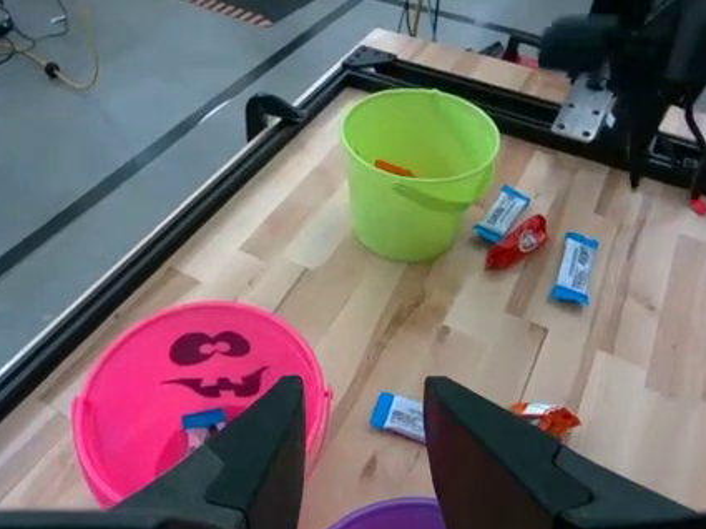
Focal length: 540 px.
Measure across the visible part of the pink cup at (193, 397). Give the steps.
Real size ≈ 14.7 cm
Edges: (74, 418), (321, 376)
Size in pixels = √((321 − 74)² + (418 − 376)²) = 251 px
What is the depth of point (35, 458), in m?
0.416
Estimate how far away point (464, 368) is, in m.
0.466
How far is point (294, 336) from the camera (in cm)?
34.8
